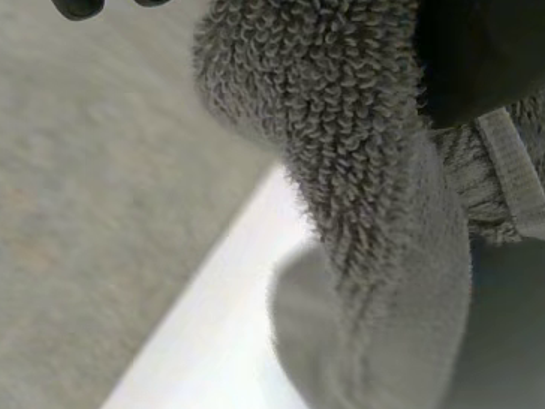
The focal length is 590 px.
range to the spot at pixel (8, 343) - 61.7 centimetres
the spot at pixel (27, 56) range from camera - 61.2 centimetres
the spot at pixel (265, 211) camera depth - 64.0 centimetres
the spot at pixel (196, 345) to the spot at pixel (241, 334) dist - 8.0 centimetres
deeper of the spot at pixel (174, 382) and the spot at pixel (47, 379) - the spot at pixel (47, 379)
camera range to the spot at pixel (196, 345) - 55.7 centimetres
the spot at pixel (241, 334) camera depth - 49.4 centimetres
true distance the spot at pixel (47, 379) to the spot at pixel (265, 211) - 28.0 centimetres
